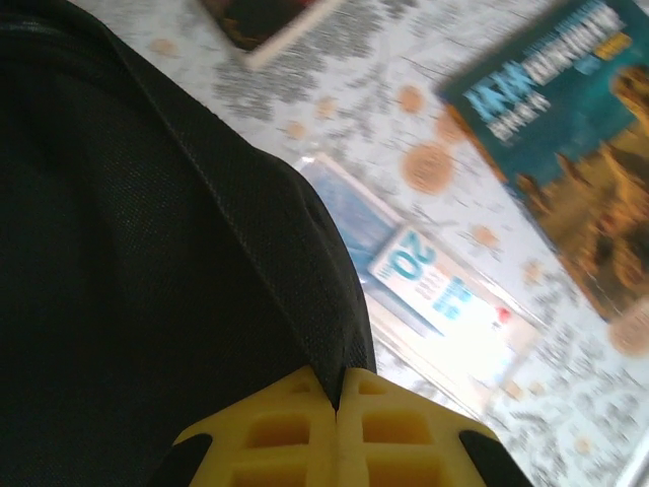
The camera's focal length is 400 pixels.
For this image, determine the depth of point 407,221. Report lengths in mm.

298 millimeters

How far is point 319,95 located from point 400,43 in mm?

78 millimeters

What's the straight distance from the bag at 133,255 over to point 407,221 in mm?

197 millimeters

Distance of point 366,188 from the lens in mm?

298 millimeters

Depth of the bag at 133,255 from the viewer in mm?

160 millimeters

Please tell me the depth of point 530,375 as seen from the camera. Report lengths in mm.

295 millimeters

Is the camera more than 700 millimeters away from point 319,95? True or false?

false

